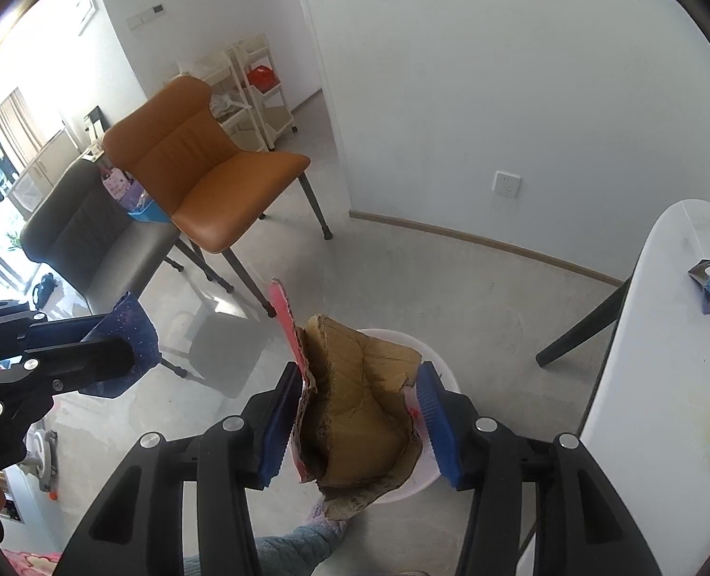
Operator: Tell me the distance from the viewpoint to the spot at (372, 354). [centimeters]
Robot: ~11.1 centimeters
Operator: Find which of the spot at (247, 87) and the spot at (381, 454) lies farther from the camera.
Robot: the spot at (247, 87)
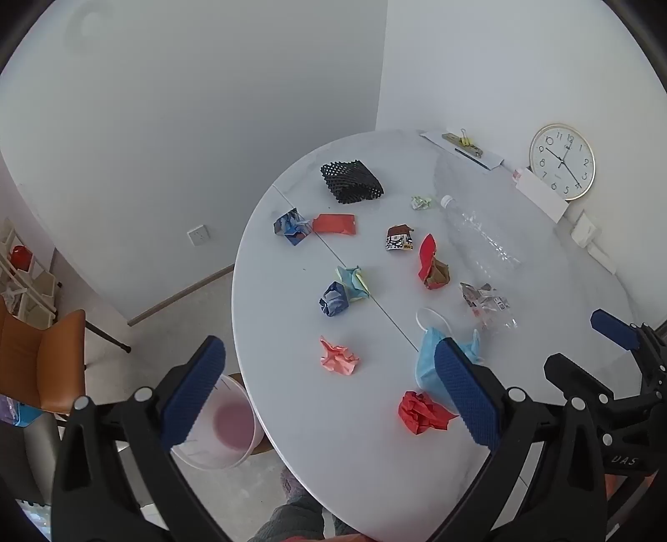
Operator: Tell me the distance from the viewpoint to the spot at (127, 215). [centimeters]
Robot: ~78.6 centimeters
Operator: Find which of the spot at (162, 102) and the spot at (306, 320) lies farther from the camera.
Robot: the spot at (162, 102)
